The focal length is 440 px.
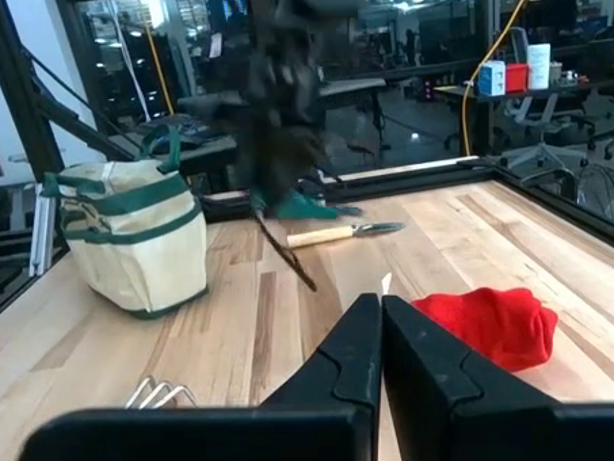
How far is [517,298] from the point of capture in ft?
1.04

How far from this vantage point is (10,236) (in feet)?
2.61

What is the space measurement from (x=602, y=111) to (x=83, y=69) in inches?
166.92

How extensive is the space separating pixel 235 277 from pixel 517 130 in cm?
303.9

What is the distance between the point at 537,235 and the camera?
0.53 metres

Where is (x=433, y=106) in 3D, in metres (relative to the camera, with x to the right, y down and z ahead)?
(1.000, -0.978, 3.404)

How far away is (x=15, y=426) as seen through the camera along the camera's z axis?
0.37 meters

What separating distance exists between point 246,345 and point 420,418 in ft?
1.20

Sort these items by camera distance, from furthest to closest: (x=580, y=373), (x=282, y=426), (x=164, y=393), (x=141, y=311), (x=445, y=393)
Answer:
(x=141, y=311)
(x=164, y=393)
(x=580, y=373)
(x=445, y=393)
(x=282, y=426)

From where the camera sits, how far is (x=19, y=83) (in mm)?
653

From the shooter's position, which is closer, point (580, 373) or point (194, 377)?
point (580, 373)

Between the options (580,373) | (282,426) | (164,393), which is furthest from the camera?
(164,393)

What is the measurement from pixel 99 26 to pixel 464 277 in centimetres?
399.6

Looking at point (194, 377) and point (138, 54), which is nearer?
point (194, 377)

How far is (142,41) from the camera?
11.931 feet

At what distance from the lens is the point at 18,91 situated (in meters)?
0.66

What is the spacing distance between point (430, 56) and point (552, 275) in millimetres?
3410

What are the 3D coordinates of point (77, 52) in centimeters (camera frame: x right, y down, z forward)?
(-181.6, -142.0, 364.9)

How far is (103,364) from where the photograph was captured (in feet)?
1.40

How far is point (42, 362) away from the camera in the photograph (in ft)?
1.46

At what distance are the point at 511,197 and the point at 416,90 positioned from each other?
301.8 centimetres

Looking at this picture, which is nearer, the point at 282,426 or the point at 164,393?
the point at 282,426

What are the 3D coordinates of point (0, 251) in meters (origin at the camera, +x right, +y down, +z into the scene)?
(-0.514, 0.036, 0.777)
